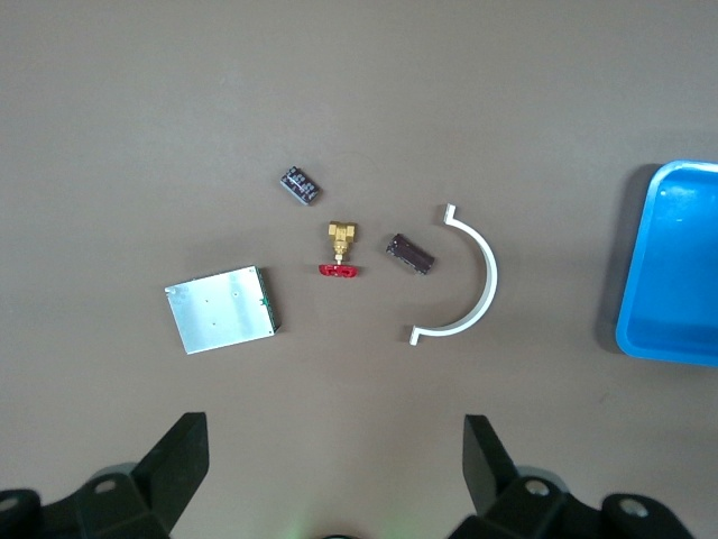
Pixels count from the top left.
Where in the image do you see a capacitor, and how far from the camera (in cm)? (410, 254), 58.2 centimeters
